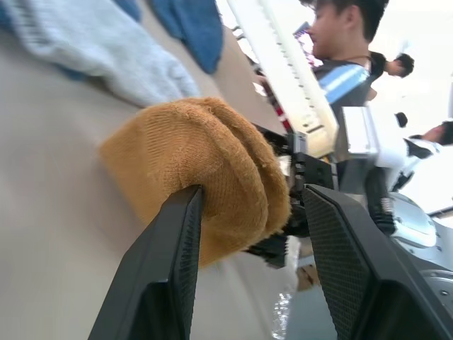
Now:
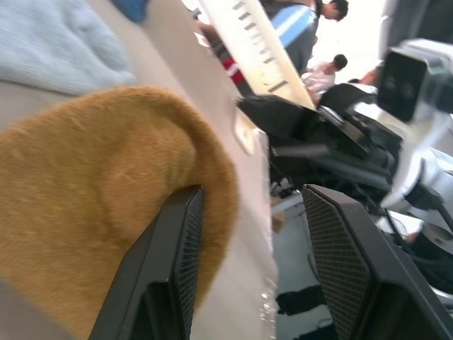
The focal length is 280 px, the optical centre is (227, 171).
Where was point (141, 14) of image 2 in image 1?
[213, 68]
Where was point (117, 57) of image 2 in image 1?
[194, 96]
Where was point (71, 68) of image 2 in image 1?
[167, 101]
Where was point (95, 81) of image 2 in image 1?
hidden
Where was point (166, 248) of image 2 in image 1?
on the gripper
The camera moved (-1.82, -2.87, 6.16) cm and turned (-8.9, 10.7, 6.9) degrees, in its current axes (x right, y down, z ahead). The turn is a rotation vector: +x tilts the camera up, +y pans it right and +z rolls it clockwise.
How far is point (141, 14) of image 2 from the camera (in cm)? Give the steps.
In image 1: (213, 68)
Lens distortion: small
Without the rotation = (213, 68) rotated by (8.9, -10.7, -6.9) degrees = (140, 17)
Shift in y = 17 - 14 = 3 px, too small to triangulate
Depth by eye ≈ 26.0 cm
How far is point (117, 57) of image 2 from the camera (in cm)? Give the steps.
In image 1: (194, 96)
Lens distortion: small
Without the rotation = (194, 96) rotated by (8.9, -10.7, -6.9) degrees = (123, 51)
Shift in x = 123 - 117 = 6 px, too small to triangulate
Depth by eye ≈ 17.2 cm
